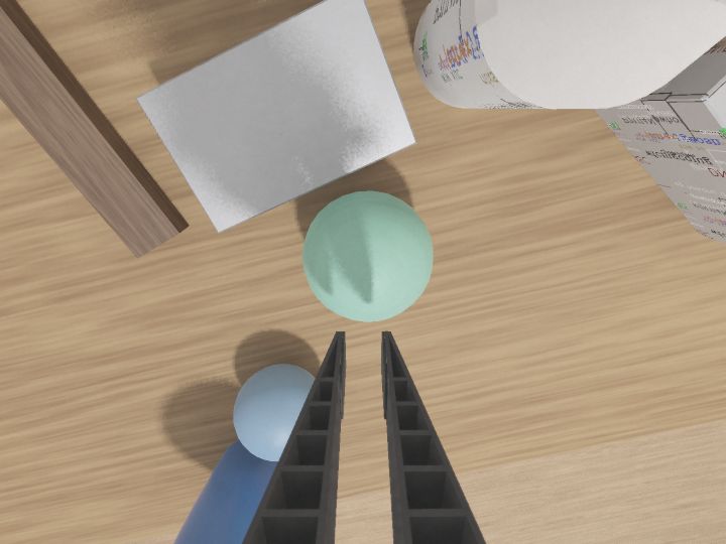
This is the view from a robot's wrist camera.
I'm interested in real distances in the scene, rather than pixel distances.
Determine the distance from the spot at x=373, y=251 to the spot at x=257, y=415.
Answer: 11.9 centimeters
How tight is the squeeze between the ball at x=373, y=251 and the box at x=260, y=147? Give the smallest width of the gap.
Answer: 0.9 centimeters
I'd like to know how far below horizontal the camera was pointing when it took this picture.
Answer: 67 deg
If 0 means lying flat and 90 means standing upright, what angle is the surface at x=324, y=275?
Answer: 39 deg
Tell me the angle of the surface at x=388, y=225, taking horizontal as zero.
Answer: 49 deg
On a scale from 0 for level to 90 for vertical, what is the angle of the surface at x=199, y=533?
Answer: 84 deg
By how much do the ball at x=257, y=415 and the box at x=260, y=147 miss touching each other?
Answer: 9.0 centimeters
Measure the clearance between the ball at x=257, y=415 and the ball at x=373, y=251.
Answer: 5.4 centimeters
